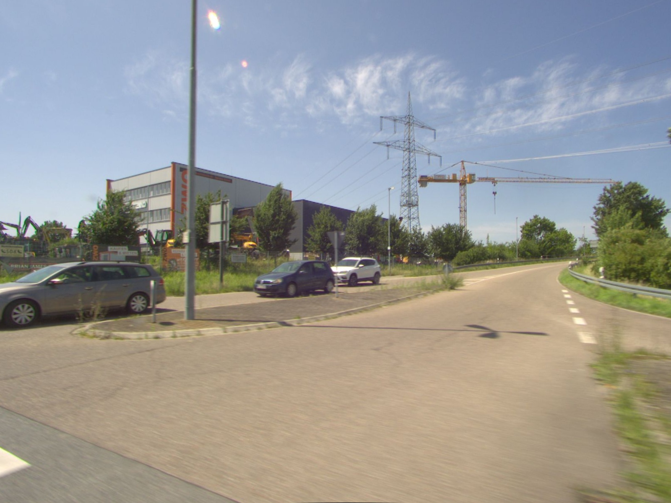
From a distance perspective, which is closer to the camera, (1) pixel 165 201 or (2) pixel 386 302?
(2) pixel 386 302

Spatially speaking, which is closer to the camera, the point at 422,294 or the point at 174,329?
the point at 174,329

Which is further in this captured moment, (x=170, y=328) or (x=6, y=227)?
(x=6, y=227)

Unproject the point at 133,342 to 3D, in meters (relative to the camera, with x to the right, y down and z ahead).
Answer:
(-3.79, 1.64, 7.79)

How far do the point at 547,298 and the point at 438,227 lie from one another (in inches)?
2053

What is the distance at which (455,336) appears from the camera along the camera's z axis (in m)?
8.76

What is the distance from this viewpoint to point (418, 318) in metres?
11.4

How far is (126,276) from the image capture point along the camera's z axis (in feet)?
37.9

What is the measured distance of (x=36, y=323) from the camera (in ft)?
32.4

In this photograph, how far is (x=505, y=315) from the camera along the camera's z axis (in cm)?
1259

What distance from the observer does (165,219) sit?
56.9m

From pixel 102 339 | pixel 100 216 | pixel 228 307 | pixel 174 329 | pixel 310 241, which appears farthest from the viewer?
pixel 310 241

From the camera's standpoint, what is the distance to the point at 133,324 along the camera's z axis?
30.4ft

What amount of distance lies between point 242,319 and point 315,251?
33750 millimetres

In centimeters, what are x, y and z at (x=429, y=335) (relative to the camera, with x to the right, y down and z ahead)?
(204, 176, 885)

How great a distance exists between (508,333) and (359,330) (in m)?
3.39

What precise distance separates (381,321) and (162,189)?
54.2 metres

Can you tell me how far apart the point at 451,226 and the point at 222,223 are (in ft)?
203

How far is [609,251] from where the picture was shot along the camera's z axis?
98.5ft

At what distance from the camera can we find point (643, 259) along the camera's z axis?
92.8ft

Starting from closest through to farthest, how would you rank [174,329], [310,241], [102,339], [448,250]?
1. [102,339]
2. [174,329]
3. [310,241]
4. [448,250]

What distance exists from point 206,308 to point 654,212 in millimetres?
64625

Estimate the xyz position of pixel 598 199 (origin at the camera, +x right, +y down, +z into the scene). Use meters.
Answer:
(37.43, -7.11, 57.60)
